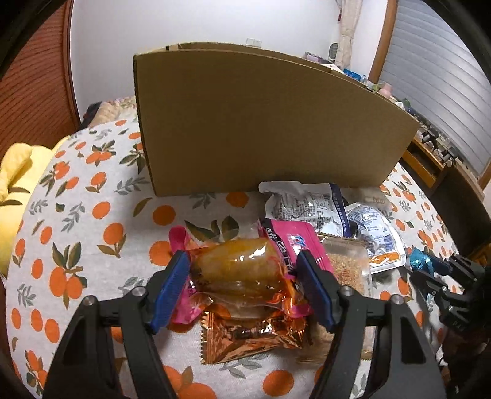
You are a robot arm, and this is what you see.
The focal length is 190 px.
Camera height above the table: 5 inches.
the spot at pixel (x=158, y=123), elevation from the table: 3 inches.
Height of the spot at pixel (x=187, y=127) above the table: 3 inches.
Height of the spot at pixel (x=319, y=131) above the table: 3 inches.
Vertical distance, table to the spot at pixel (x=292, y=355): 0 inches.
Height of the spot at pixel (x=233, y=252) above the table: 1 inch.
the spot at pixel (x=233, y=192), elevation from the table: 0 inches.
